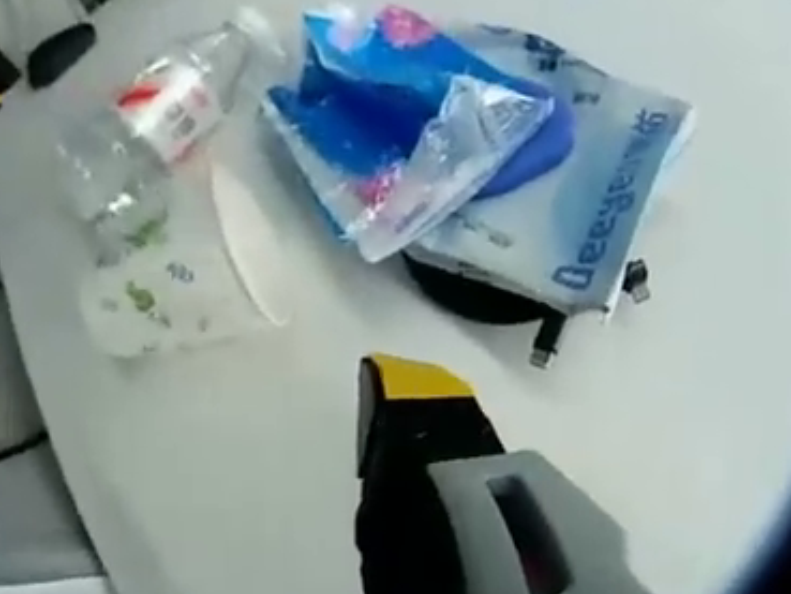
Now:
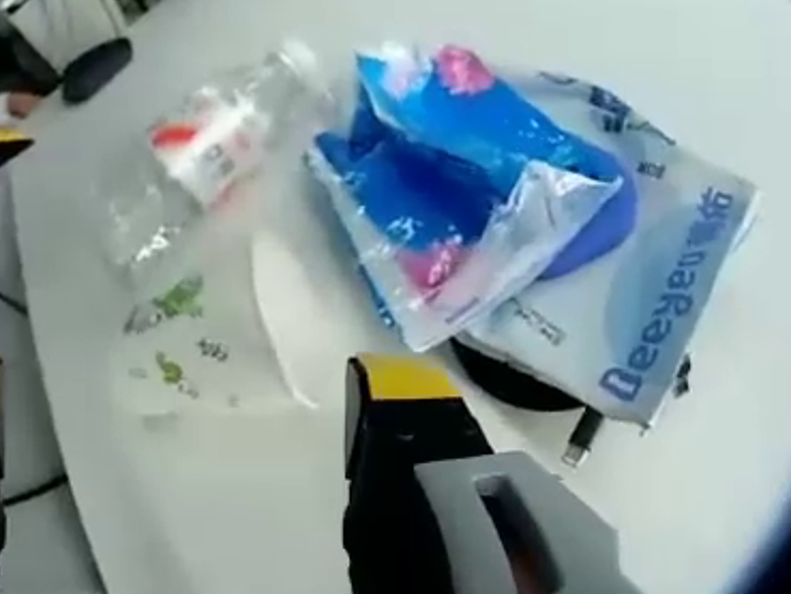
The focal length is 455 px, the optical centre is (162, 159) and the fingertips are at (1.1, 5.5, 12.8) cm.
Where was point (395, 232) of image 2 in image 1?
[346, 165]
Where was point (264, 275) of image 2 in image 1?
[228, 216]
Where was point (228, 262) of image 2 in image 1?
[192, 209]
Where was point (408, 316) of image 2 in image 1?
[362, 234]
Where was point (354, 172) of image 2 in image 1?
[306, 119]
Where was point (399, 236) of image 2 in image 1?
[351, 168]
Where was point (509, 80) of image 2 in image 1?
[449, 33]
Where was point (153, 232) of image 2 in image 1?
[119, 190]
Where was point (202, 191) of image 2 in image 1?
[165, 148]
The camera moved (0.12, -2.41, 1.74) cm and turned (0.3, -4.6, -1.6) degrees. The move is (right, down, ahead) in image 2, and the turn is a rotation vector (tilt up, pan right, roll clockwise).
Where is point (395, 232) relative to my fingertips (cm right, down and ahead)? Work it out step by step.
In image 1: (346, 165)
Lens distortion: too large to triangulate
Estimated depth ≈ 16.4 cm
Right of the camera ≈ 9.3 cm
Down from the camera ≈ 2.9 cm
Offset = (right, down, depth) − fingertips = (9.3, 2.9, 16.4) − (1.1, 5.5, 12.8) = (8.2, -2.6, 3.6) cm
Between the fingers? no
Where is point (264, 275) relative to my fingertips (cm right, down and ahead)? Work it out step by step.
In image 1: (228, 216)
Lens distortion: too large to triangulate
Estimated depth ≈ 15.6 cm
Right of the camera ≈ 3.6 cm
Down from the camera ≈ 4.1 cm
Offset = (right, down, depth) − fingertips = (3.6, 4.1, 15.6) − (1.1, 5.5, 12.8) = (2.5, -1.4, 2.8) cm
Between the fingers? no
